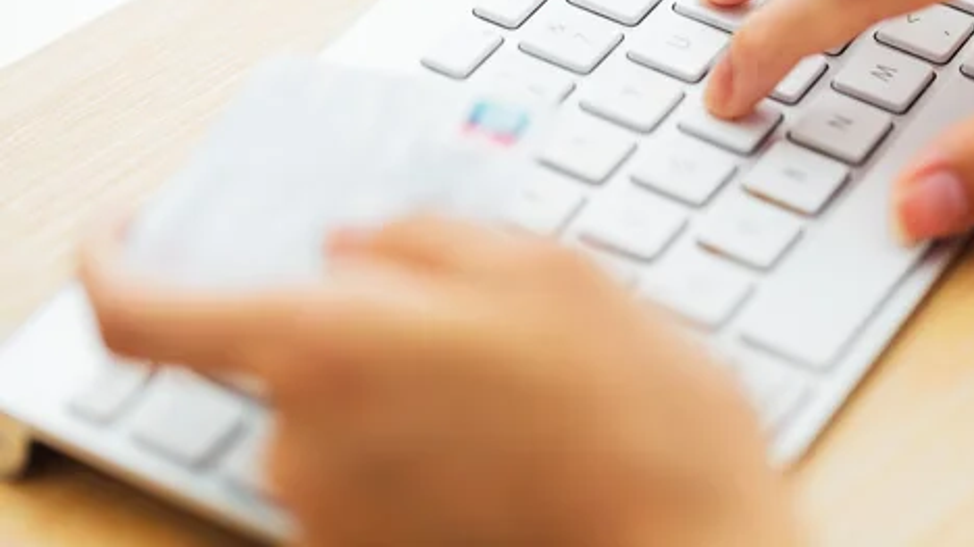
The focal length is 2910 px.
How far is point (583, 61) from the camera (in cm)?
58.1
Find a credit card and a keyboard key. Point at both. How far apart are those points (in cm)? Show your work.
Credit card: pixel (327, 171), depth: about 50.9 cm
Keyboard key: pixel (860, 244), depth: about 54.8 cm
Gap across the image: about 9.7 cm
Depth gap = 54.8 - 50.9 = 3.9 cm
Total distance = sqrt(gap across the image^2 + depth gap^2) = sqrt(9.7^2 + 3.9^2) = 10.5 cm
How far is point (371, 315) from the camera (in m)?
0.475
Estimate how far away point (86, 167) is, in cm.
57.9
